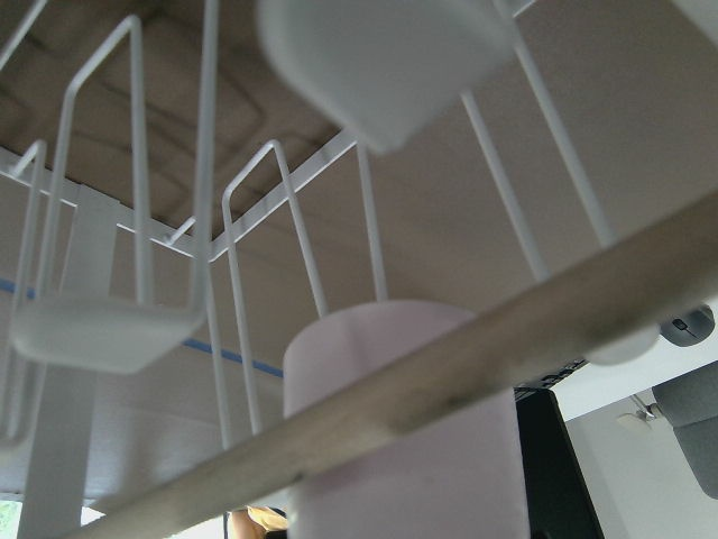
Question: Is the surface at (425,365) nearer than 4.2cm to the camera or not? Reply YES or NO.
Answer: NO.

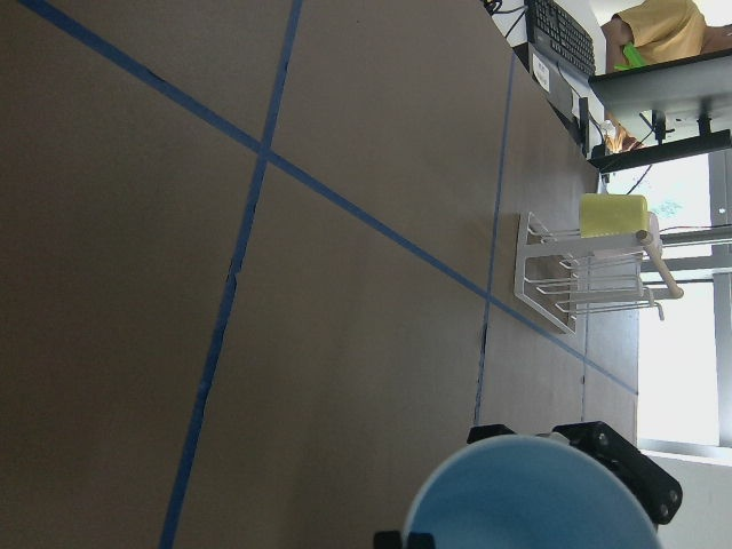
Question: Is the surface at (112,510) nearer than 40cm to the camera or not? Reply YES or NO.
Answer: YES.

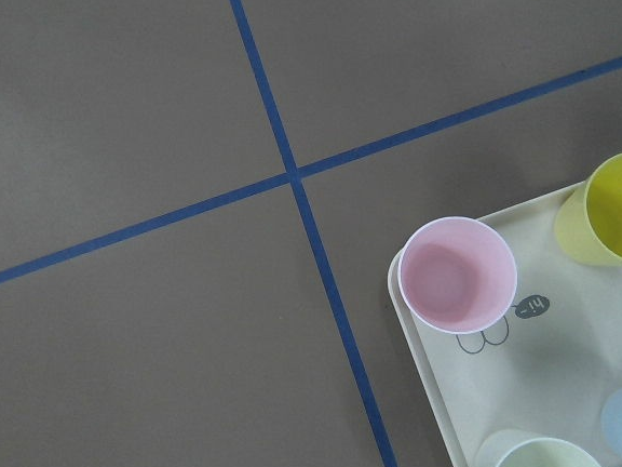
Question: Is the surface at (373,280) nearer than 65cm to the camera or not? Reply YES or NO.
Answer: YES.

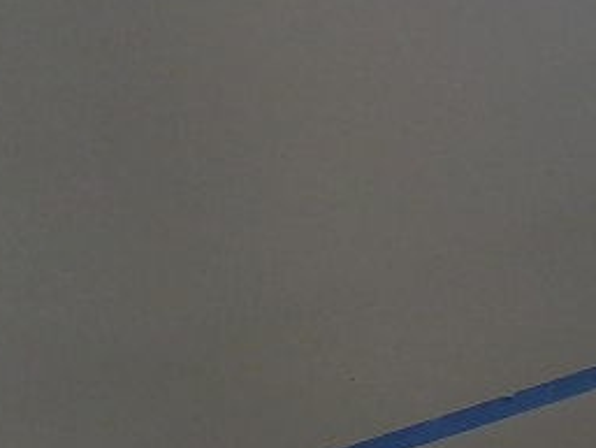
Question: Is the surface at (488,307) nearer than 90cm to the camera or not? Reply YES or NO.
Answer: YES.

